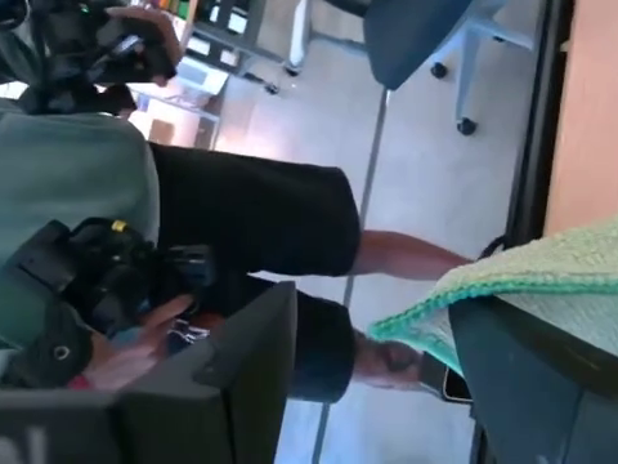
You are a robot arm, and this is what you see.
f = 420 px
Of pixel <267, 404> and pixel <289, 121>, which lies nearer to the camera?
pixel <267, 404>
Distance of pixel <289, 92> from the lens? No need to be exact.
3.7 meters
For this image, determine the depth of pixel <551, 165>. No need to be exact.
0.3 meters
